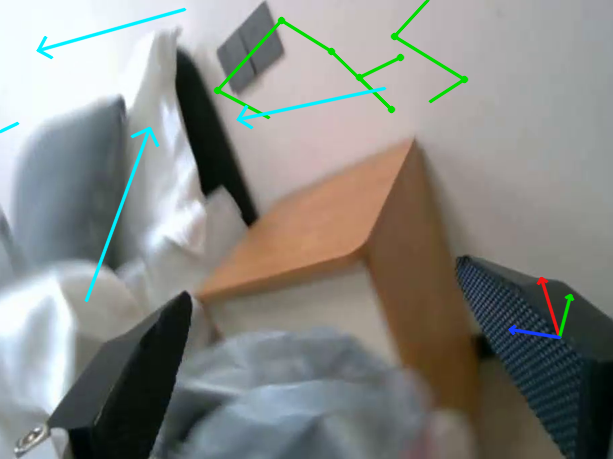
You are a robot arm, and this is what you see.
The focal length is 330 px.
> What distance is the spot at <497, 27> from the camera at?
55.1cm.
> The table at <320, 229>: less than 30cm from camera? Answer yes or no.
No.
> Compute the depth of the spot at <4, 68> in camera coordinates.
130.7cm.
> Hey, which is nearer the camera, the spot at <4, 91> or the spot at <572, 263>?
The spot at <572, 263>.
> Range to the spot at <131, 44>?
94.1cm.
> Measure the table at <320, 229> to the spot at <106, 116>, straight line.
54.3cm.
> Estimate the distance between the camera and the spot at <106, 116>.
72.9cm.
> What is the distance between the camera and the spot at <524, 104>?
57.6cm.
